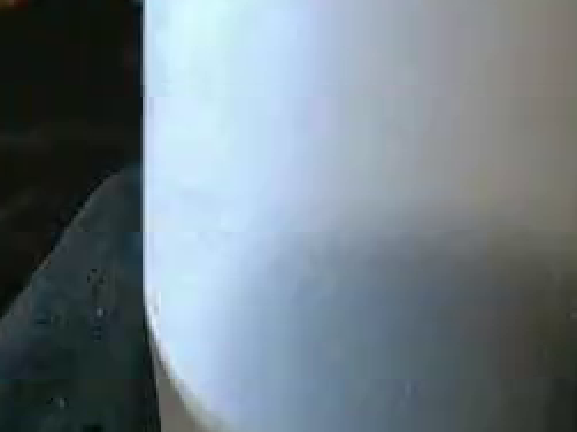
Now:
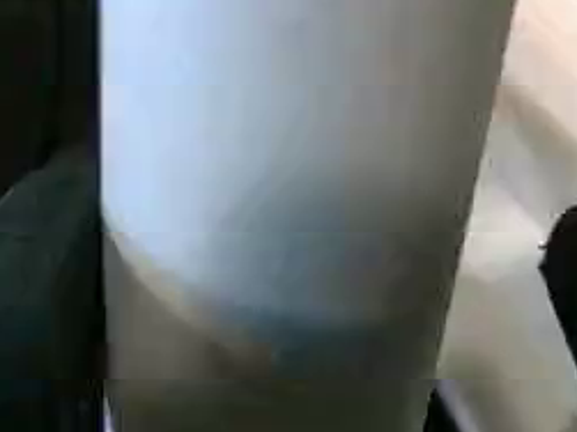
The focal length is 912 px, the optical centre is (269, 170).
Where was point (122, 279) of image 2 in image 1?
moved
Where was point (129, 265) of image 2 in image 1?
moved
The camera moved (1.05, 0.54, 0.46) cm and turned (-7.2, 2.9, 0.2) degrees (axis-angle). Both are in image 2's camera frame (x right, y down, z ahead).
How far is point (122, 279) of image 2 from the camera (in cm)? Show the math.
In image 1: it moved, so can't triangulate
Depth ~ 8.4 cm
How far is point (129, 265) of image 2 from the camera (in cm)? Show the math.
In image 1: it moved, so can't triangulate
Depth ~ 8.2 cm
